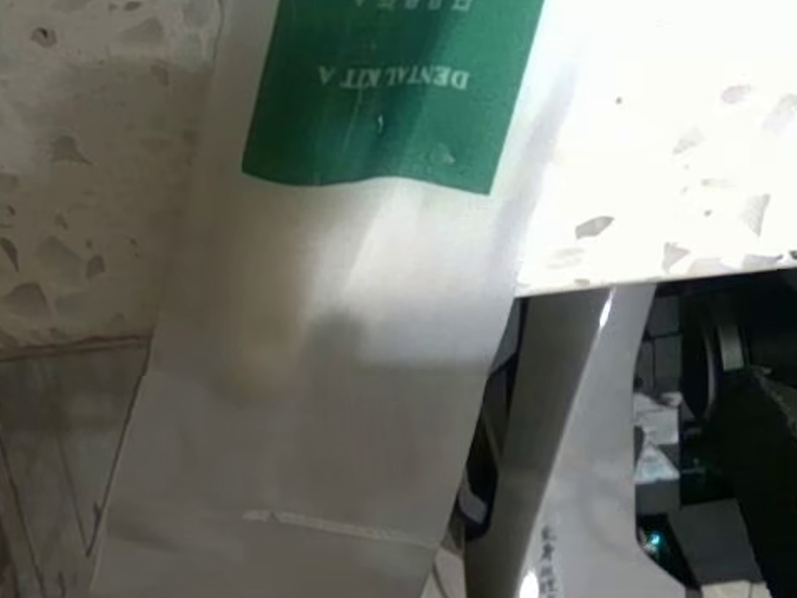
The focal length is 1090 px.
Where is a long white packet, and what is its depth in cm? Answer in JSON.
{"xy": [401, 39], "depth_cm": 10.0}
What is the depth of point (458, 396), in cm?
12.5
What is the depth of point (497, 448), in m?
0.85
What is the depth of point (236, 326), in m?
0.12
